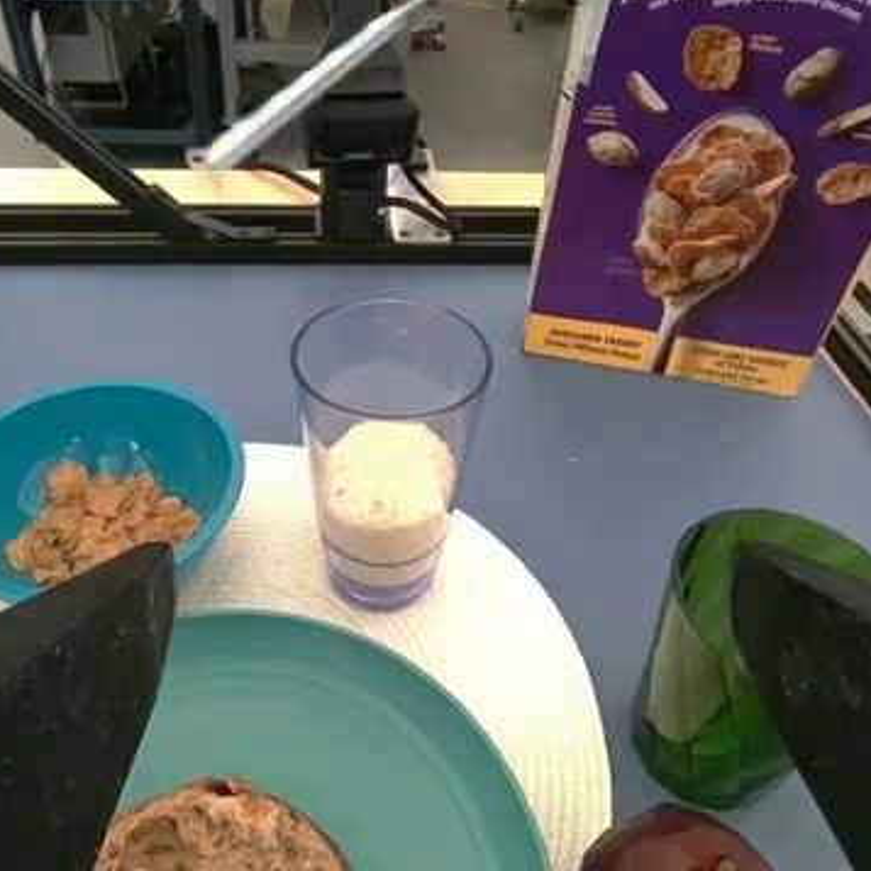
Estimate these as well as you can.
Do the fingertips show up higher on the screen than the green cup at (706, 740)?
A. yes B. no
A

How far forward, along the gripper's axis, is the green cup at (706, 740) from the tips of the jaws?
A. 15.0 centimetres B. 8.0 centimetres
A

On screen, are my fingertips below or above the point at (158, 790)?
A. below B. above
B

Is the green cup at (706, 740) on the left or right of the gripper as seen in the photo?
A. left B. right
B

